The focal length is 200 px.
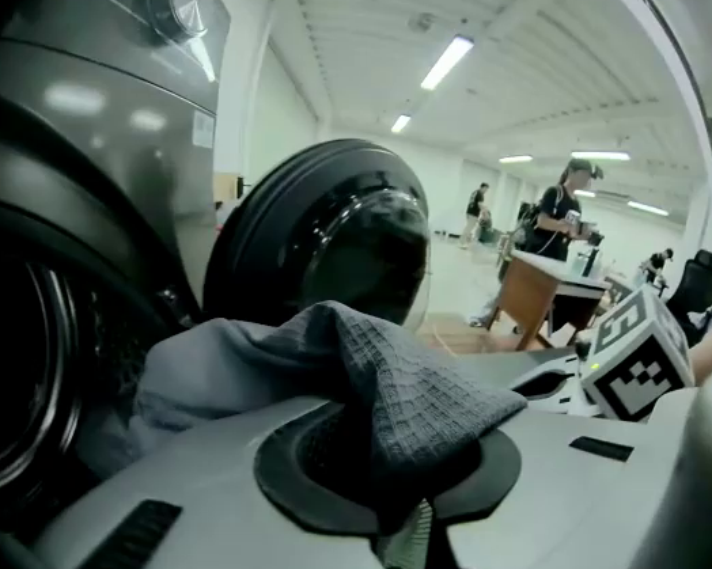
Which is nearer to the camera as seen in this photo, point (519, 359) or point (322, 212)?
point (322, 212)

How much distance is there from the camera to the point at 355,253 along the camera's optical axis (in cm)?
25.6

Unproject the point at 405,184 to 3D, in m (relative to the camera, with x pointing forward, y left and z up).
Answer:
(0.295, -0.075, 0.157)

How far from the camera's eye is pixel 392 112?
11.945ft

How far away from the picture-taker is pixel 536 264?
86.4 cm

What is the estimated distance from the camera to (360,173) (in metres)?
0.22

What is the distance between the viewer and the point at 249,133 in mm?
1449

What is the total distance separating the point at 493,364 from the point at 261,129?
2941 mm

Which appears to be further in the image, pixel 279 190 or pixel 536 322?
pixel 536 322

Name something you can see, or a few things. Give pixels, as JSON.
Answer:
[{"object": "garment", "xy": [398, 393]}]

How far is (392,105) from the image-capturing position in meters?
3.34

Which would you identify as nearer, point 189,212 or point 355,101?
point 189,212

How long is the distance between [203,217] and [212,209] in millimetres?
20

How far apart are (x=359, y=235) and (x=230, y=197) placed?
1.60 m

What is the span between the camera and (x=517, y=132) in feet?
9.06

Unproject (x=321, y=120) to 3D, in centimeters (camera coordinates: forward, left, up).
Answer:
(422.3, 91.7, 398.1)

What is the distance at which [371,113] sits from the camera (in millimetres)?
3901

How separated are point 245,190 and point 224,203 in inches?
10.82
